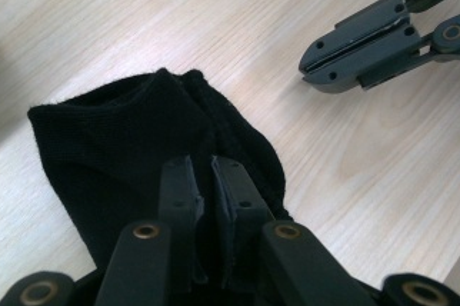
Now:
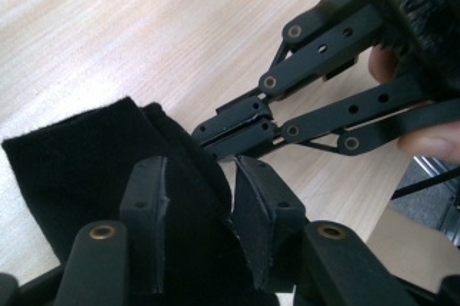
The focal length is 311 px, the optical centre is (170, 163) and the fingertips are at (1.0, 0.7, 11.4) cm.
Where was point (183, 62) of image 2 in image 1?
[260, 15]
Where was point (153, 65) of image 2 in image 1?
[227, 18]
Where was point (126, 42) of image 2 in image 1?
out of view
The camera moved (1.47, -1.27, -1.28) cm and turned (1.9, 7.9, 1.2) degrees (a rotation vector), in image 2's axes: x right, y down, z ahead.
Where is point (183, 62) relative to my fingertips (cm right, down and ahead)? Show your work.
In image 1: (260, 15)
Lens distortion: small
Without the rotation = (260, 15) rotated by (-1.9, -7.9, -1.2) degrees = (211, 30)
Parallax in y = 30 - 62 = -32 px
Pixels from centre = 30 - 163 = -133 px
Depth = (focal length * move down - pixels from centre * move ahead) / parallax = (311 * (-1.27) - (-133) * (-1.28)) / (-32) = (-394.97 - 170.24) / (-32) = -565.21 / (-32) = 17.7 cm
Right of the camera = (x - centre x) * depth / focal length = (183 - 170) * 17.7 / 311 = 0.7 cm
Down from the camera = (y - centre y) * depth / focal length = (62 - 163) * 17.7 / 311 = -5.7 cm
Offset = (right, down, depth) - fingertips = (0.7, -5.7, 17.7) - (1.0, 0.7, 11.4) = (-0.3, -6.4, 6.3) cm
Would closing now pinch that exact spot? no
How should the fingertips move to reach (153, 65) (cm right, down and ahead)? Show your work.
In image 1: (227, 18)
Lens distortion: small
Without the rotation = (227, 18) rotated by (-1.9, -7.9, -1.2) degrees = (180, 32)
Parallax in y = 32 - 65 = -33 px
Pixels from centre = 32 - 163 = -131 px
Depth = (focal length * move down - pixels from centre * move ahead) / parallax = (311 * (-1.27) - (-131) * (-1.28)) / (-33) = (-394.97 - 167.68) / (-33) = -562.65 / (-33) = 17.1 cm
Right of the camera = (x - centre x) * depth / focal length = (153 - 170) * 17.1 / 311 = -0.9 cm
Down from the camera = (y - centre y) * depth / focal length = (65 - 163) * 17.1 / 311 = -5.4 cm
Offset = (right, down, depth) - fingertips = (-0.9, -5.4, 17.1) - (1.0, 0.7, 11.4) = (-1.9, -6.1, 5.7) cm
Would closing now pinch that exact spot? no
